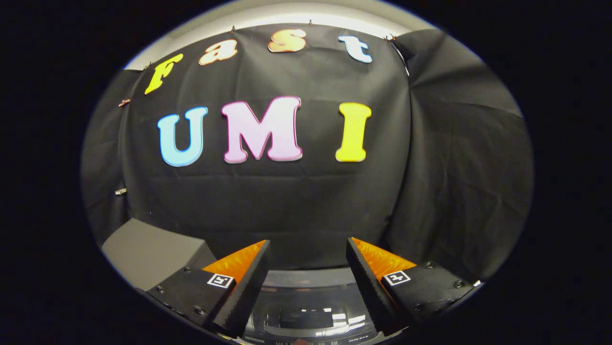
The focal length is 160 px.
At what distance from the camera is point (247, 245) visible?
2.480 feet

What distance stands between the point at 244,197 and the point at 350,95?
743 mm

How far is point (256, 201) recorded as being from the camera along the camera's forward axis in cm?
70.2

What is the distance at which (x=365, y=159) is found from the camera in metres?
0.715

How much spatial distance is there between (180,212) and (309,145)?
842mm

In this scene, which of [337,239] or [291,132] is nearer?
[291,132]

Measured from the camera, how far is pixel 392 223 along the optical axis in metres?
0.818

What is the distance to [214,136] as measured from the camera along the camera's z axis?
58.9 centimetres

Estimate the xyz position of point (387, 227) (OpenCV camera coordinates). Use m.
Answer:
(0.491, 0.350, 0.855)

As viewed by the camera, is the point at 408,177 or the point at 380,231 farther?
the point at 380,231

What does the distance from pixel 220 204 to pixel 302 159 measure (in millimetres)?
480

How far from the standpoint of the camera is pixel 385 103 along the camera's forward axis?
0.644 metres

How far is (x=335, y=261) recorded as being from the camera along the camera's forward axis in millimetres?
867

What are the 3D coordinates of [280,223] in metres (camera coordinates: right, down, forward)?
(-0.142, 0.253, 0.745)

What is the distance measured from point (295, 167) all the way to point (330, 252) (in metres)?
0.607

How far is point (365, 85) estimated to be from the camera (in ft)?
1.980

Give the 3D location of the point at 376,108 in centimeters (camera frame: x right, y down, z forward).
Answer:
(33.0, -40.0, 64.6)

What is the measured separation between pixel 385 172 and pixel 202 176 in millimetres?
924

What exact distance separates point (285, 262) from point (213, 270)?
0.899 meters

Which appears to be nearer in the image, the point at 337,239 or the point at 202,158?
the point at 202,158

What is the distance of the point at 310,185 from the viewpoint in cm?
71.3
